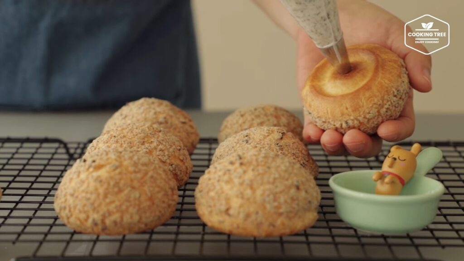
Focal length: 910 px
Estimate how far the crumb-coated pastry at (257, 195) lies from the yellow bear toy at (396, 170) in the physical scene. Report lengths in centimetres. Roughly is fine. Somewhere around 10cm.
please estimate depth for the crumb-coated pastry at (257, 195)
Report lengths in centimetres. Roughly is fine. The camera is 55cm from the crumb-coated pastry at (257, 195).
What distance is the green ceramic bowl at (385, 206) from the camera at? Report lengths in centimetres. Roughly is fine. Approximately 56cm.
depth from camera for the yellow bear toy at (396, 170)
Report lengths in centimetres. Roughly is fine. Depth: 59cm.
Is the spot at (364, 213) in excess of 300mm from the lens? Yes.
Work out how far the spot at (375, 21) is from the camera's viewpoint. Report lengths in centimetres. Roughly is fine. Around 73cm.
